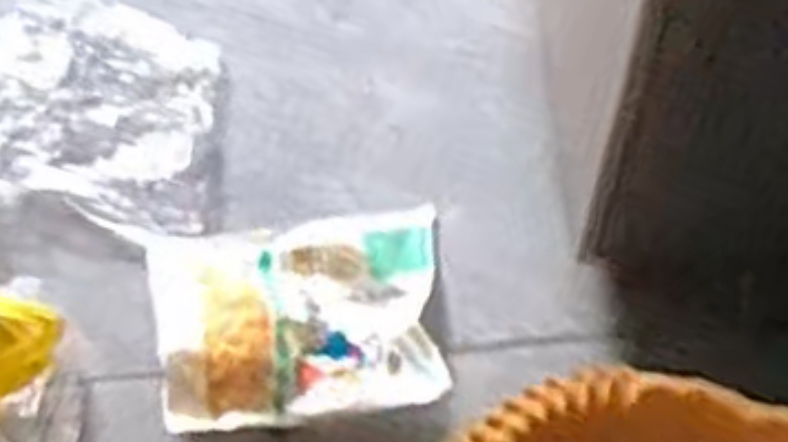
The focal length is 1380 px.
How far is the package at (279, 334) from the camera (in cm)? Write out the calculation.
Edge pixels: (153, 324), (438, 288)
Physical span ~ 29.3 cm
Apparent span = sqrt((438 - 153)**2 + (324 - 288)**2) = 287 px
Depth = focal length * physical span / apparent span = 1380 * 29.3 / 287 = 140.9 cm
